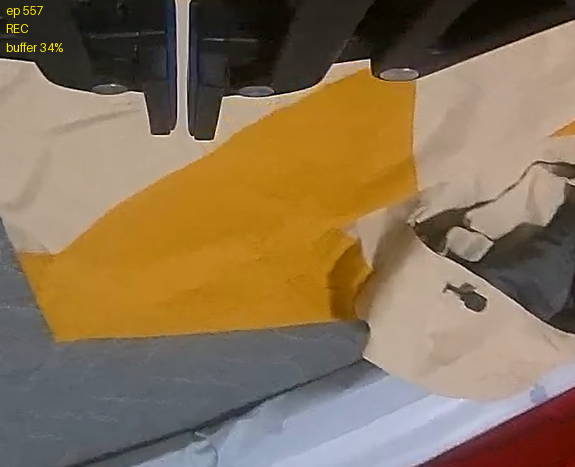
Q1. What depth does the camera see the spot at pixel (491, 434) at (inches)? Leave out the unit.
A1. 27.0

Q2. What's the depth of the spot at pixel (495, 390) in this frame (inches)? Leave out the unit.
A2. 22.6

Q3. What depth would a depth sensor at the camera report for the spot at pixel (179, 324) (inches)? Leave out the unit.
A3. 16.5

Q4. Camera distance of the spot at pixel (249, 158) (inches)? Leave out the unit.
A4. 13.4

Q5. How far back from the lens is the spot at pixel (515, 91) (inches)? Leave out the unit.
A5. 14.6

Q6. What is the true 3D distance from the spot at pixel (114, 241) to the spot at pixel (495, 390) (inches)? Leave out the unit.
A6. 15.4

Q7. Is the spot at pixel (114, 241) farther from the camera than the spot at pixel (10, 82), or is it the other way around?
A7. spot at pixel (114, 241)

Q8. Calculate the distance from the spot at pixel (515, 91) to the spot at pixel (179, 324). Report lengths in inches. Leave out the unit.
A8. 10.1

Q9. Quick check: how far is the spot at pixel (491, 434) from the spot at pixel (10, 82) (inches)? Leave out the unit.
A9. 24.5

